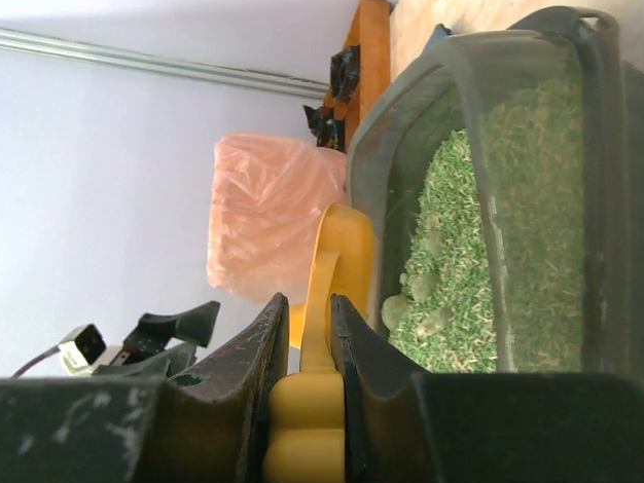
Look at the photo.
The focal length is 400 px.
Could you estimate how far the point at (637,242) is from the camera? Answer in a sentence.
The point at (637,242) appears at a camera distance of 18.5 cm.
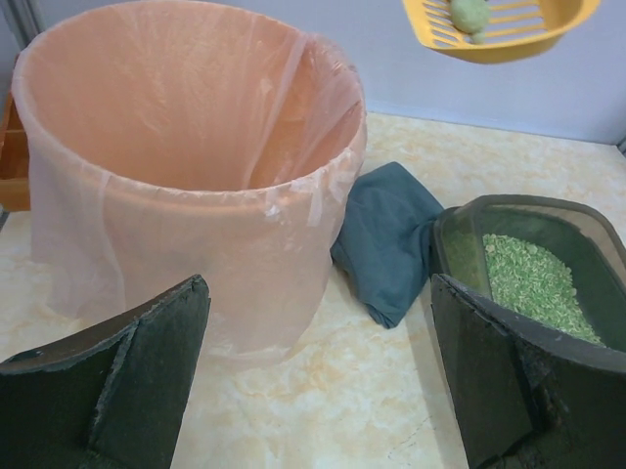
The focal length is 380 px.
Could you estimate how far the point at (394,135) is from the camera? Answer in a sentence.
The point at (394,135) appears at a camera distance of 70.5 cm.
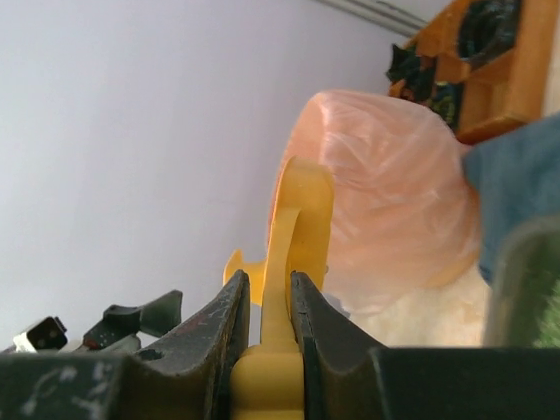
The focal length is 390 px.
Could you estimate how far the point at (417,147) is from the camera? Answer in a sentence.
The point at (417,147) appears at a camera distance of 43.0 cm.
